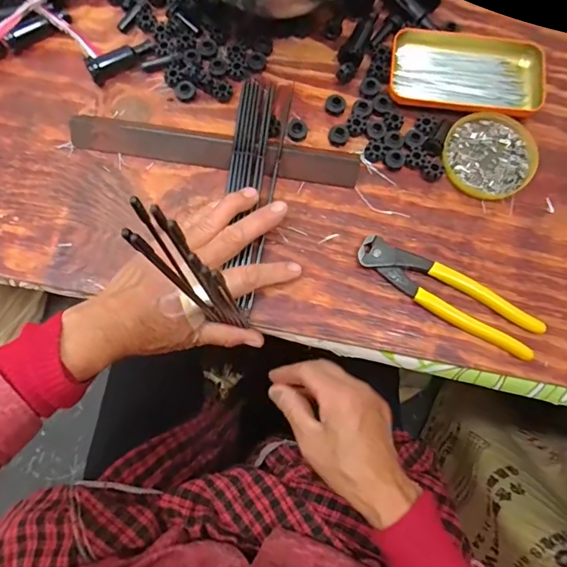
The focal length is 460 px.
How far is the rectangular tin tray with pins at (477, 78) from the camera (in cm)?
44.0
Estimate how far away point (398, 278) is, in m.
0.386
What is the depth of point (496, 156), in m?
0.421
